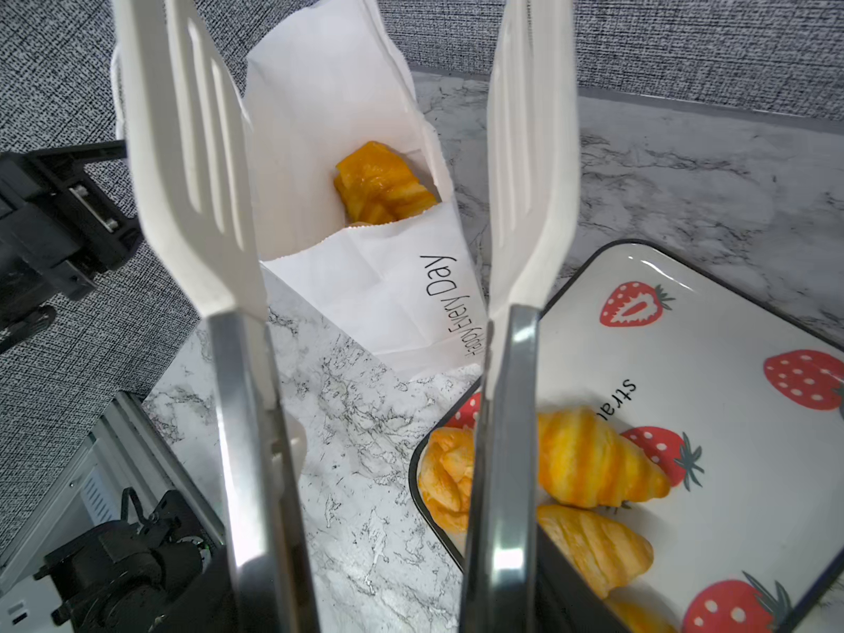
How far forward along the tool axis does the black-rimmed white strawberry-print tray seen at (x=723, y=351) sit relative to the gripper's fingertips, in millimetres?
Answer: 217
Is the black-rimmed white strawberry-print tray seen at (x=723, y=351) on the left or right of the gripper as seen in the photo?
Answer: right
